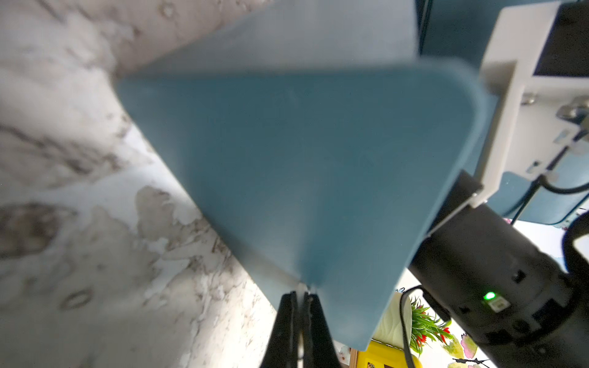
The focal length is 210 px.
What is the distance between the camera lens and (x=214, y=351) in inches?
3.74

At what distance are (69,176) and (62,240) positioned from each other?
1.3 centimetres

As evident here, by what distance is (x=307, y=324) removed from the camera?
77 millimetres

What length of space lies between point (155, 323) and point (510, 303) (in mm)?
144

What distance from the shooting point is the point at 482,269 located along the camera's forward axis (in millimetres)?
96

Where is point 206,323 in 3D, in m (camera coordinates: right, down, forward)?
(-0.038, 0.054, 0.087)

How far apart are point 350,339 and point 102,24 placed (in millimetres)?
166

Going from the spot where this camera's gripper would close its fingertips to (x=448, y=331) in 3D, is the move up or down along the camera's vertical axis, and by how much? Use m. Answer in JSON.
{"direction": "down", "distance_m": 0.227}

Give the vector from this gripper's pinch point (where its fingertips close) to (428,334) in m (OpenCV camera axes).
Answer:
(0.260, 0.221, 0.310)

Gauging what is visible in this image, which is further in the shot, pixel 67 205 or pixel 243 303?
pixel 243 303

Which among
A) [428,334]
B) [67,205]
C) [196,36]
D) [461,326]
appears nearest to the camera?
[67,205]

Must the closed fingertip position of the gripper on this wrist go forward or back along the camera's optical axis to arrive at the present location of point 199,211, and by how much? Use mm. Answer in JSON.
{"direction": "back", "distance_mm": 19}

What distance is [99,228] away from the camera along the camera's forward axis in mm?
48

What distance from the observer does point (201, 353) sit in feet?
0.282

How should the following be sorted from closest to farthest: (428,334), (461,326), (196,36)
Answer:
(196,36)
(461,326)
(428,334)

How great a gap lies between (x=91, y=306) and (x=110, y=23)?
60 millimetres

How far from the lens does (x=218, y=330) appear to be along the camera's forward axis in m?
0.096

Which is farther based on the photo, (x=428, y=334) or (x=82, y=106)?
(x=428, y=334)

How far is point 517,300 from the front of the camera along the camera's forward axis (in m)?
0.091

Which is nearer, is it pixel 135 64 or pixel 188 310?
pixel 135 64

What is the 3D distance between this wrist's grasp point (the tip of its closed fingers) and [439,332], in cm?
48.2

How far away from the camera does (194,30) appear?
2.50 inches

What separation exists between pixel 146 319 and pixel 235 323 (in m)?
0.057

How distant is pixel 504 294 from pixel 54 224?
6.18 inches

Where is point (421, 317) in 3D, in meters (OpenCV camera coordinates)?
(0.248, 0.244, 0.411)

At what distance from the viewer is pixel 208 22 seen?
0.222 ft

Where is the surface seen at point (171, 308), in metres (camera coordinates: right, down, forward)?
(-0.042, 0.038, 0.069)
